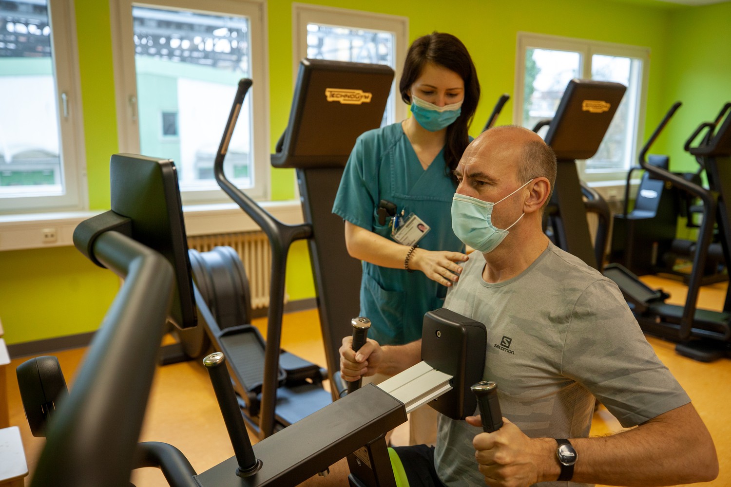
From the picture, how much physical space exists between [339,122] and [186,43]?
91.5 inches

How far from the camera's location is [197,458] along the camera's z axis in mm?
2562

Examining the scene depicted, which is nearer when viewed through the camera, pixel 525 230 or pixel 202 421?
pixel 525 230

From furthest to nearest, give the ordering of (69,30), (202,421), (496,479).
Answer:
(69,30), (202,421), (496,479)

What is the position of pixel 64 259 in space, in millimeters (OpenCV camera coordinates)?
(-1973, 107, 3711)

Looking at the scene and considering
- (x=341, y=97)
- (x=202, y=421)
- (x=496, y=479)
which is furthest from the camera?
(x=202, y=421)

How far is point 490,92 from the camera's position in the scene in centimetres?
551

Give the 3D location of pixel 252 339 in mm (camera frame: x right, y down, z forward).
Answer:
(-631, 535, 3170)

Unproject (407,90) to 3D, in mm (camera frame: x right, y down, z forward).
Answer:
(135, -491, 1821)

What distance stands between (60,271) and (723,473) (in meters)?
3.83

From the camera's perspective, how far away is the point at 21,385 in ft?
2.97

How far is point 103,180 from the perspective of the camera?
383 cm

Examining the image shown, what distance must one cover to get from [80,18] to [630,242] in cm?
510

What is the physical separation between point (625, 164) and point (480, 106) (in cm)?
259

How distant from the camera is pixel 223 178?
2.47m

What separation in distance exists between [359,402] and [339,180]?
156cm

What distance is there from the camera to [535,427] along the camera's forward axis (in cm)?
115

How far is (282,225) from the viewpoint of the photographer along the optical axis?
222 centimetres

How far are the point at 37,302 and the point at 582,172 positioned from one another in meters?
5.43

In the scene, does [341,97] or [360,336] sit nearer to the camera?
[360,336]

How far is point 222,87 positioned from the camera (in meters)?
4.28

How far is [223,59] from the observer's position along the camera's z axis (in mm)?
4242

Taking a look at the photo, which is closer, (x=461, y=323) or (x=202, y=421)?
(x=461, y=323)
